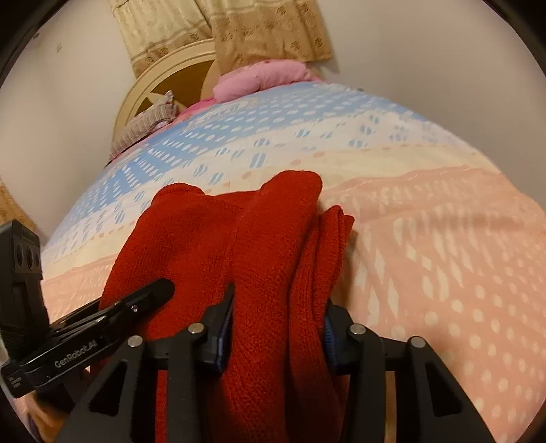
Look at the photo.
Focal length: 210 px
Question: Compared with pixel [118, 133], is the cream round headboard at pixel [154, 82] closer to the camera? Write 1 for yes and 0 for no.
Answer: 1

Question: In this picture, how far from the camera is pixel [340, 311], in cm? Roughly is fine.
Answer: Roughly 9 centimetres.

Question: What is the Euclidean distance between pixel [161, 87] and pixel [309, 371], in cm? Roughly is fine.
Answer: About 170 centimetres, straight-line.

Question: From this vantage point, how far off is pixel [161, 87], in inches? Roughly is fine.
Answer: Roughly 42 inches from the viewpoint.

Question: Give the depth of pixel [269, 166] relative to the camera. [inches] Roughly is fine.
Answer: I'd say 10 inches.

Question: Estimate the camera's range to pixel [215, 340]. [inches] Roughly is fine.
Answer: Approximately 3 inches.

